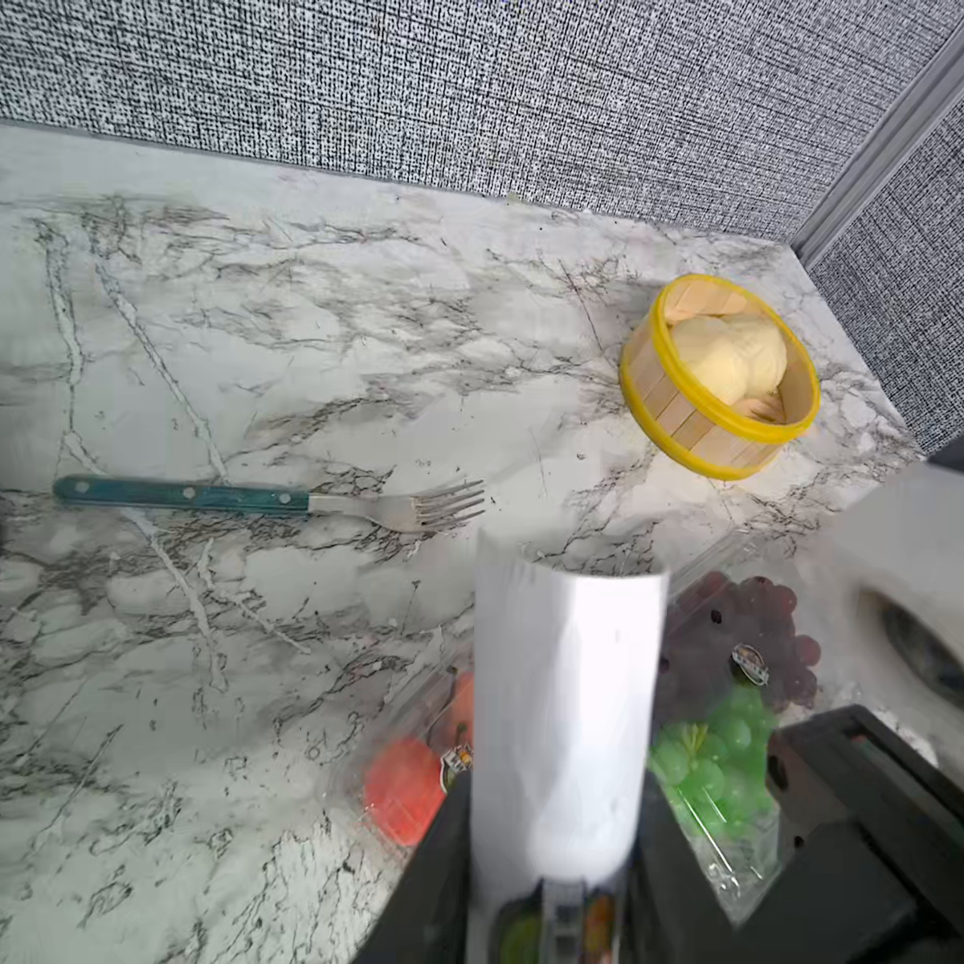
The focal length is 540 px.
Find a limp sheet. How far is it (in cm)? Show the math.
Position in the image: (564, 709)
Opposite edges: (552, 878), (573, 572)
Size in the image = √((573 - 552)² + (878 - 572)²) = 307 px
True size ≈ 3.7 cm
Depth = focal length · true size / size in the image = 540 · 3.7 / 307 = 6.5 cm
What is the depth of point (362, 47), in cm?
39.8
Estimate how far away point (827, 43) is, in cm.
51.6
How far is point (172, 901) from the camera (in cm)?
21.3
